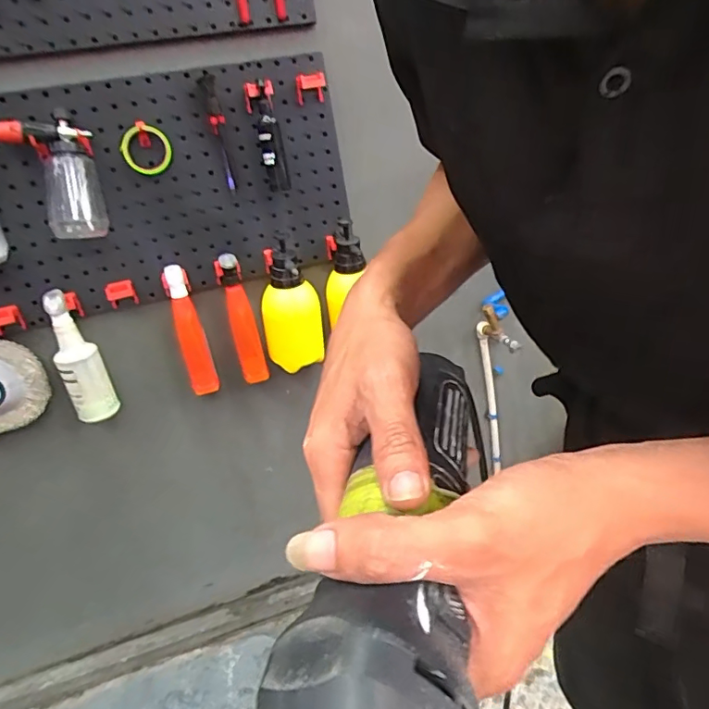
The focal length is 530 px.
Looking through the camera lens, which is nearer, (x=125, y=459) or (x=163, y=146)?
(x=163, y=146)

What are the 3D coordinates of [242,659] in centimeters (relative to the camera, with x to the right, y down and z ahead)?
(-28.0, 76.6, 132.6)

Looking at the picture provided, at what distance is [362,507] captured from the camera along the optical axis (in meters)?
0.24

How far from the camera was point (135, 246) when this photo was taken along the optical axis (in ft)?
3.58

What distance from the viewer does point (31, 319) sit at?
3.486 feet

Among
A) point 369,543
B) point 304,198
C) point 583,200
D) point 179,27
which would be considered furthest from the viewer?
point 304,198

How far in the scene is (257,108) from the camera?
1051mm

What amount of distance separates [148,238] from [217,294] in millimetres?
185

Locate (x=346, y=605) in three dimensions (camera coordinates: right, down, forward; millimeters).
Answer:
(-3, 93, 195)

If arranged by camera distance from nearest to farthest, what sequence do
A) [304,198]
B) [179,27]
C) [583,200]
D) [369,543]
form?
[369,543]
[583,200]
[179,27]
[304,198]

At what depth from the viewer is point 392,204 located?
116.4 centimetres

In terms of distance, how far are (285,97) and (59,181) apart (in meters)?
0.47

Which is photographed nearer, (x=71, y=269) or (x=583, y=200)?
(x=583, y=200)

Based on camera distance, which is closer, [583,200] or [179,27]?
[583,200]

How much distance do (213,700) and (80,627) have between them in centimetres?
38.2

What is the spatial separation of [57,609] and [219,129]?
117.6 centimetres

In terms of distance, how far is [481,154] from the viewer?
0.922ft

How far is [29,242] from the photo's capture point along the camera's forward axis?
1031 millimetres

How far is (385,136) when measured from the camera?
3.753ft

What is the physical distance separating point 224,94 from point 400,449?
1024 mm

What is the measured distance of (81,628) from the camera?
51.80 inches

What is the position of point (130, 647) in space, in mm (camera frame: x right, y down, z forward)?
(-563, 737, 1329)

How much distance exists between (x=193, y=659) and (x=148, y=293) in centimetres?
92.9
